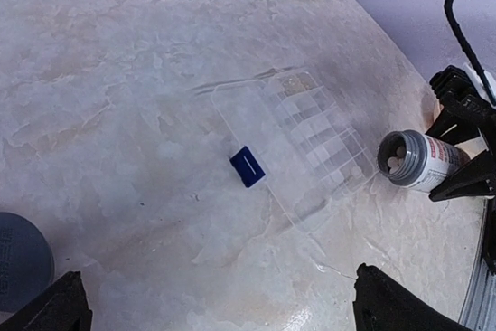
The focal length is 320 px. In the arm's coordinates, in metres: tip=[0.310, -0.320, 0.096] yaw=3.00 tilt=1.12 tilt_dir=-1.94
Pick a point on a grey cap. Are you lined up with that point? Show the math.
Grey cap: at (6, 260)
Where the gripper would land, going straight down: (155, 305)
Offset right in the image ≈ -0.082 m
Offset up in the image ≈ 0.009 m
Image right, in the arm's axes = (cos(yaw), sin(yaw)) = (cos(3.00), sin(3.00)) = (-0.990, 0.141)
Image up, in the arm's axes = (-sin(yaw), cos(yaw)) = (-0.141, -0.990)
Move = offset right · image right + offset up · image up = -0.082 · (-0.990, 0.141) + 0.009 · (-0.141, -0.990) = (0.080, -0.020) m
Goal = tip + move = (0.310, -0.320) + (0.080, -0.020) = (0.390, -0.340) m
Length of the move = √(0.080² + (-0.020)²) = 0.082 m
Lined up (within 0.02 m)? 0.082 ≥ 0.02, so no
